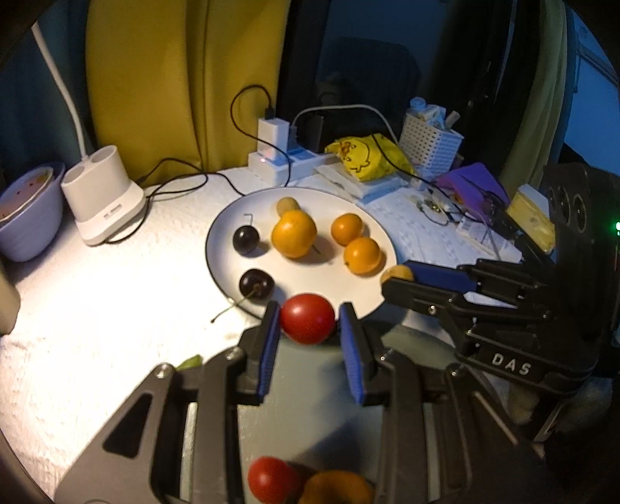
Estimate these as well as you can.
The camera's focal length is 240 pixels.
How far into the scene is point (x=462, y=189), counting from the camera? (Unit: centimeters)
35.2 cm
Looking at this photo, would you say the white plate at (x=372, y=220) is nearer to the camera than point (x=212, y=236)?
nope
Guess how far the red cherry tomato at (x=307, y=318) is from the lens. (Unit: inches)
4.2 in
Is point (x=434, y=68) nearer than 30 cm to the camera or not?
nope
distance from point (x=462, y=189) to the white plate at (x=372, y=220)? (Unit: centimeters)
23.9 cm
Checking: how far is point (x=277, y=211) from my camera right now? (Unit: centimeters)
25.9 cm
